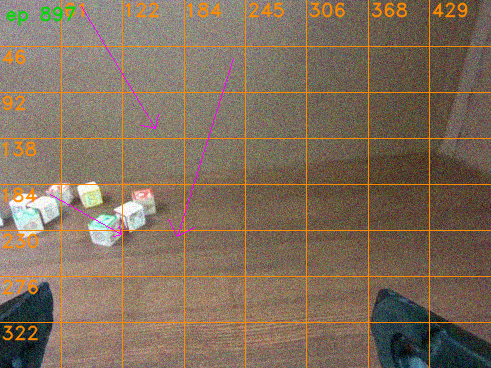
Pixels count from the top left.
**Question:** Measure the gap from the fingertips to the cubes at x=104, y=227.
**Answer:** It measures 0.363 m.

